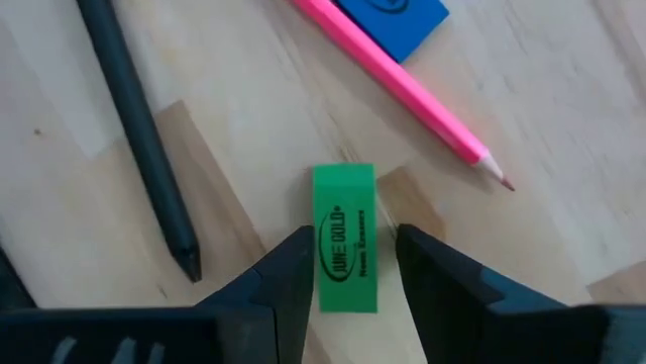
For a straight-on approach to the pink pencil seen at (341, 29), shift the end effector 1 cm to the left and 6 cm up.
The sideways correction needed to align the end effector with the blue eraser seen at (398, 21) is 1 cm to the right.
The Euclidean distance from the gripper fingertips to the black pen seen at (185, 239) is 6 cm.
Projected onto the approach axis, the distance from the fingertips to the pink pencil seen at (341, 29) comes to 1 cm.
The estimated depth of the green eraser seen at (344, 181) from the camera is 9 cm.
